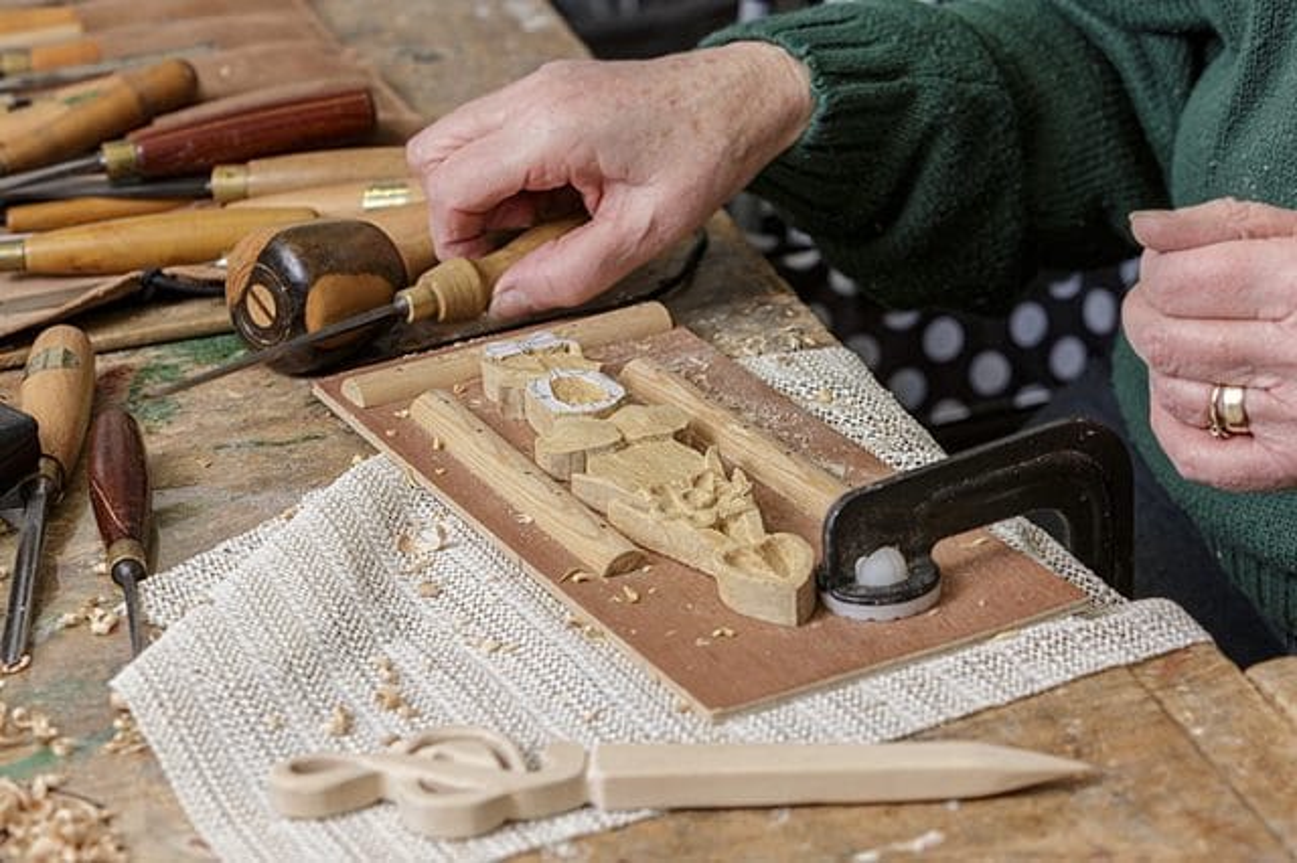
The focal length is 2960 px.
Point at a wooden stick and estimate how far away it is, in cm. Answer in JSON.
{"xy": [473, 357], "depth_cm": 118.4}
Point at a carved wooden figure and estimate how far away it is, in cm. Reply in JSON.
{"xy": [653, 479], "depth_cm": 106.2}
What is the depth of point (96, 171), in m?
1.37
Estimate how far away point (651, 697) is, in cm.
97.2
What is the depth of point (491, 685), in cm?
98.7
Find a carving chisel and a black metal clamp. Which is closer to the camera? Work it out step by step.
Carving chisel: pixel (408, 304), depth ≈ 122.4 cm
Black metal clamp: pixel (981, 501), depth ≈ 100.6 cm
Depths: 100.6 < 122.4
Closer: black metal clamp
